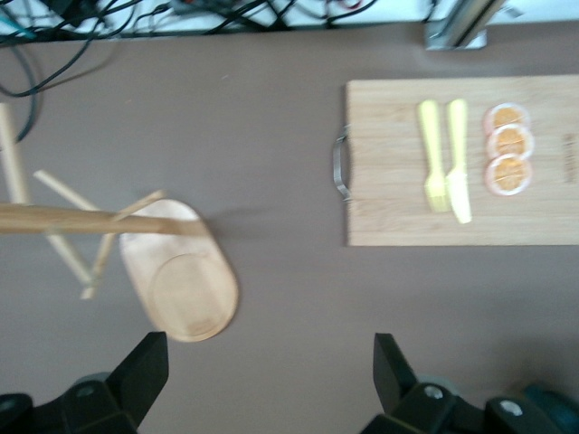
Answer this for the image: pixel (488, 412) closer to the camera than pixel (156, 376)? yes
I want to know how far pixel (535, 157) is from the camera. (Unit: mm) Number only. 484
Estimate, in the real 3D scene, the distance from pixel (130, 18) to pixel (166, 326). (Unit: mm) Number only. 480
